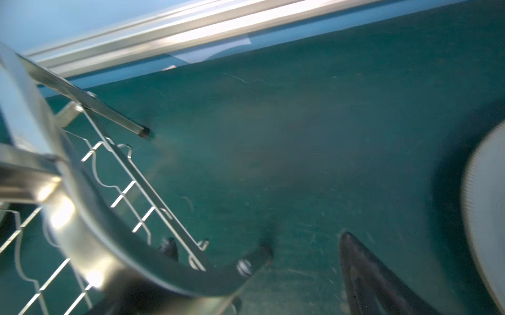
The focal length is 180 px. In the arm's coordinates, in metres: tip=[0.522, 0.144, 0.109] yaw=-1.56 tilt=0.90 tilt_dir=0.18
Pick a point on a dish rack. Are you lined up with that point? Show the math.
Dish rack: at (77, 233)
Where the gripper would land if lowered vertically: (273, 241)
Gap right in the picture ~ -0.049 m
Gap up in the picture ~ 0.007 m
Picture right, in the arm's axes = (cos(yaw), sin(yaw)) = (cos(-1.56), sin(-1.56)) = (0.011, -1.000)
Picture up, in the arm's axes = (-sin(yaw), cos(yaw)) = (1.000, 0.011)
Move = gap right * picture right + gap up * picture up = -0.049 * (0.011, -1.000) + 0.007 * (1.000, 0.011) = (0.006, 0.049) m
Goal = tip + move = (0.522, 0.144) + (0.006, 0.049) = (0.528, 0.193) m
Distance to move = sqrt(0.006**2 + 0.049**2) = 0.049 m
Lined up (within 0.02 m)? 0.049 >= 0.02, so no
